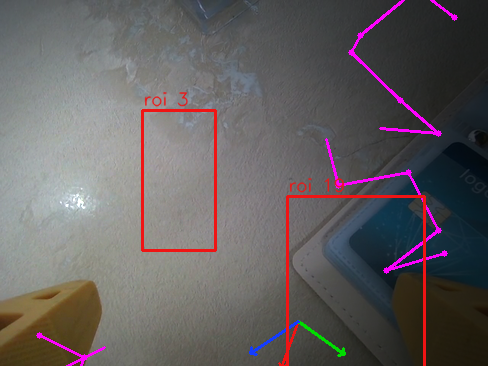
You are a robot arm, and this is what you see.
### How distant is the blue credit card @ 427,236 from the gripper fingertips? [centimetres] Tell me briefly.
Close to 6.3 cm.

